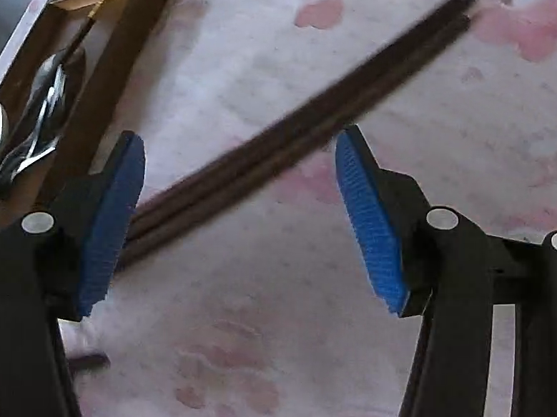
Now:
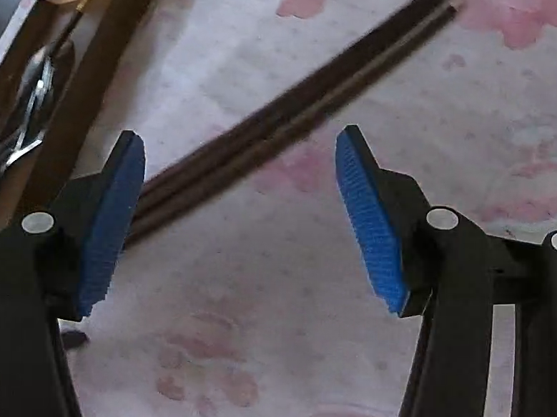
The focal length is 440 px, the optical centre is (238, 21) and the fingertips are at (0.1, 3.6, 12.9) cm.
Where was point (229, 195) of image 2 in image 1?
[248, 205]
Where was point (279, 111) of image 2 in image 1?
[298, 123]
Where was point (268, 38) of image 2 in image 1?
[285, 48]
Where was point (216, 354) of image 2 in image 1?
[237, 363]
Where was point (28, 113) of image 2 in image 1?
[40, 121]
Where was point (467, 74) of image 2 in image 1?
[485, 87]
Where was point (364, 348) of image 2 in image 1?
[385, 354]
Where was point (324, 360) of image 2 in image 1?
[346, 366]
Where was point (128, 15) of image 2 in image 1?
[141, 23]
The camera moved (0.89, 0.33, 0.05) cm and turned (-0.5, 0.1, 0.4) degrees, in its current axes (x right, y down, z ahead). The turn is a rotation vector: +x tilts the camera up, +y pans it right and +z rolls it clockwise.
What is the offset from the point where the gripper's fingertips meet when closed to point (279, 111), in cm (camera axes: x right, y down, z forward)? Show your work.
In image 1: (298, 123)
Lens distortion: small
Without the rotation = (298, 123) rotated by (0.5, -0.1, -0.4) degrees = (298, 119)
Parallax in x = 298 - 279 = 19 px
Pixels from centre = 298 - 238 = 60 px
Depth = (focal length × move right - pixels from centre × move ahead) / parallax = (440 × 0.89 - 60 × 0.05) / 19 = (391.6 - 3) / 19 = 388.6 / 19 = 20.5 cm
Right of the camera = (x - centre x) × depth / focal length = (279 - 238) × 20.5 / 440 = 1.9 cm
Down from the camera = (y - centre y) × depth / focal length = (111 - 21) × 20.5 / 440 = 4.2 cm
From the fingertips = (right, down, depth) - fingertips = (1.9, 4.2, 20.5) - (0.1, 3.6, 12.9) = (1.8, 0.6, 7.6) cm
Would closing now pinch that exact spot? no
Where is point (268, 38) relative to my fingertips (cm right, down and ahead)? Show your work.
In image 1: (285, 48)
Lens distortion: small
Without the rotation = (285, 48) rotated by (0.5, -0.1, -0.4) degrees = (284, 44)
Parallax in x = 284 - 268 = 16 px
Pixels from centre = 284 - 238 = 46 px
Depth = (focal length × move right - pixels from centre × move ahead) / parallax = (440 × 0.89 - 46 × 0.05) / 16 = (391.6 - 2.3) / 16 = 389.3 / 16 = 24.3 cm
Right of the camera = (x - centre x) × depth / focal length = (268 - 238) × 24.3 / 440 = 1.7 cm
Down from the camera = (y - centre y) × depth / focal length = (38 - 21) × 24.3 / 440 = 0.9 cm
From the fingertips = (right, down, depth) - fingertips = (1.7, 0.9, 24.3) - (0.1, 3.6, 12.9) = (1.6, -2.7, 11.4) cm
Would closing now pinch that exact spot? no
